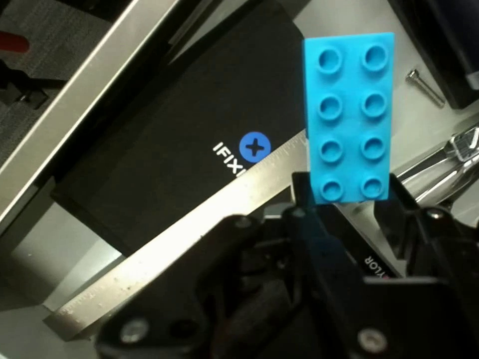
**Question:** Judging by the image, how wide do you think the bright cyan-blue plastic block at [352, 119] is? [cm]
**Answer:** Approximately 3.2 cm.

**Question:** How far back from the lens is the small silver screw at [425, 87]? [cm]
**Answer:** Approximately 25.5 cm.

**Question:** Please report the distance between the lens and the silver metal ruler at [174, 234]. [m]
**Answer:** Approximately 0.273 m.

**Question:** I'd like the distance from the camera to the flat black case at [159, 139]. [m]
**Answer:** Approximately 0.268 m.

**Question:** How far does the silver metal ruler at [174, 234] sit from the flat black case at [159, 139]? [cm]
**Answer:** Approximately 7.1 cm.

